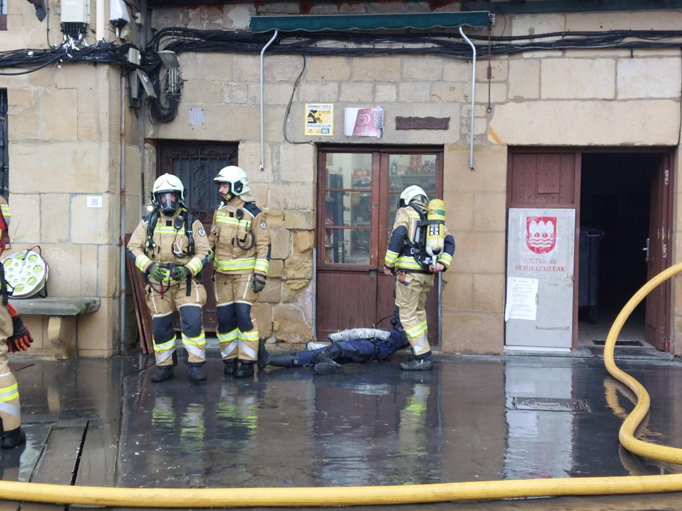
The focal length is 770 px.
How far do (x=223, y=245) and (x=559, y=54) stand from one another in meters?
4.25

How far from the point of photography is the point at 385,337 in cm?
822

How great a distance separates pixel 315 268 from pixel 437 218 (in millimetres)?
1844

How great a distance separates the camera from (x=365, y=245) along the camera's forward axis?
9.10 meters

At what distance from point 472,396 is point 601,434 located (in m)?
1.38

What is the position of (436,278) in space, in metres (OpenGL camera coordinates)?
(1.11, -0.27, -8.97)

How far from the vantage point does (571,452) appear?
18.0 ft

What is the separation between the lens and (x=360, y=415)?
638cm

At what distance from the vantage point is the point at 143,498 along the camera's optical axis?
4359 millimetres

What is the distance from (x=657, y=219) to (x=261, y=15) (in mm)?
5156

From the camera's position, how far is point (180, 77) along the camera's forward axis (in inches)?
350

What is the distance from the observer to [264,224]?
7.64 metres

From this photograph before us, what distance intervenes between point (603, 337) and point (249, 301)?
4.88m

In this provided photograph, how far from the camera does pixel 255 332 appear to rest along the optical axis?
7.64 m

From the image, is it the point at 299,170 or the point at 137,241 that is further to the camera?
the point at 299,170

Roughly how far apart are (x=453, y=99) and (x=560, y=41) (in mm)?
1308

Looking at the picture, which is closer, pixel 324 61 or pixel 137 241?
pixel 137 241

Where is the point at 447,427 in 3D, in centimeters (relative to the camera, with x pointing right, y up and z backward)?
(84, -135, -606)

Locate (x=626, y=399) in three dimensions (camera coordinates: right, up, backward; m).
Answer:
(2.58, -1.30, -6.96)

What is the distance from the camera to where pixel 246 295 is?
7.58 m
